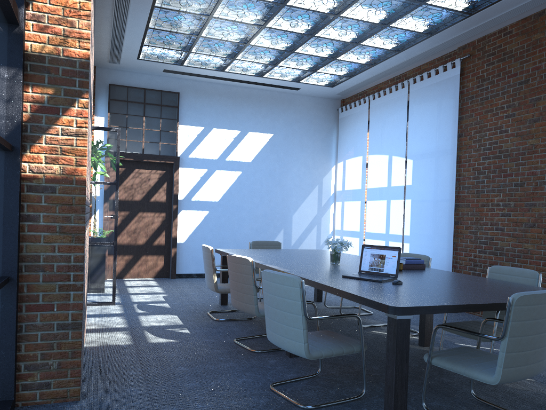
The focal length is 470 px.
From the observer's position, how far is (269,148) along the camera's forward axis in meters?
10.1

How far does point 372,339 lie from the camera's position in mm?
5197

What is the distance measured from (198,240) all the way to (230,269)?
196 inches

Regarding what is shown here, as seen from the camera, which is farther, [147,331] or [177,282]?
[177,282]

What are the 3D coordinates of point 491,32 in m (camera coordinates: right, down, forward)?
(3.06, -2.68, 6.63)

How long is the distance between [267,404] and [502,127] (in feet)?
16.8

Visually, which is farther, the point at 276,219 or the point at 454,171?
the point at 276,219

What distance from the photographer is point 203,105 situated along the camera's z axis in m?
9.62

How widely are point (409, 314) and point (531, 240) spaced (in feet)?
13.1

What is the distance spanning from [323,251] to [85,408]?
15.2 ft

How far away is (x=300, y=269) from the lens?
4.57 meters

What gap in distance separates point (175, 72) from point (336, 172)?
4103 millimetres

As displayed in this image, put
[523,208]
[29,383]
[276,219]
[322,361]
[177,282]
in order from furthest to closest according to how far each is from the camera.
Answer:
[276,219]
[177,282]
[523,208]
[322,361]
[29,383]

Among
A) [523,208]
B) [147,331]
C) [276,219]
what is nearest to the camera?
[147,331]

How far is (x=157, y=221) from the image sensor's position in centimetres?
942

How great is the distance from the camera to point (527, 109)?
605cm

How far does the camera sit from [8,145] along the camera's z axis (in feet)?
9.39

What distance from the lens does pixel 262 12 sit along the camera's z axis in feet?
20.5

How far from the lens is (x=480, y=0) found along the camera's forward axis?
5732mm

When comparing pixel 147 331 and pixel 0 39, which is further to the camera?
pixel 147 331

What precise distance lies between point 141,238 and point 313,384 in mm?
6354

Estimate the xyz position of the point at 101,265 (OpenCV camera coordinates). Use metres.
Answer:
(-2.38, 0.57, 6.55)

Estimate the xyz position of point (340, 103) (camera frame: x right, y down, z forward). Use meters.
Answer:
(1.53, -2.73, 10.72)
